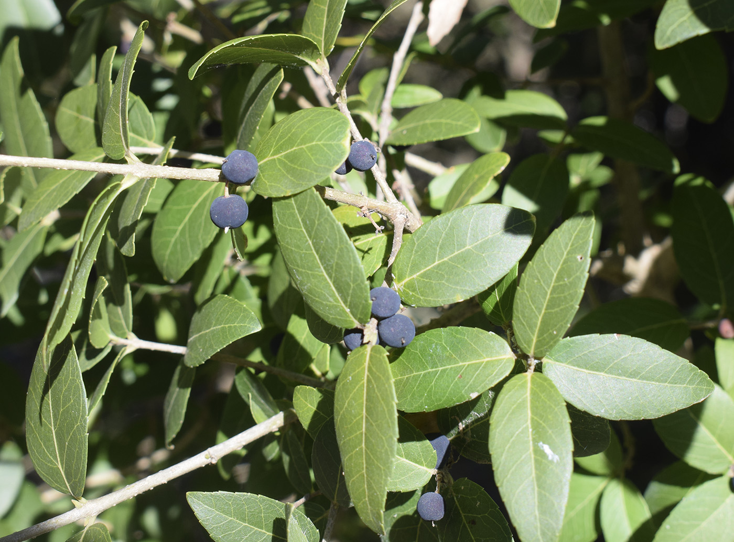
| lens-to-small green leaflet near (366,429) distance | 159 mm |
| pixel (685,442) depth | 233 mm |
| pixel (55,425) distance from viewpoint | 198 mm |
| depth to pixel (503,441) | 164 mm |
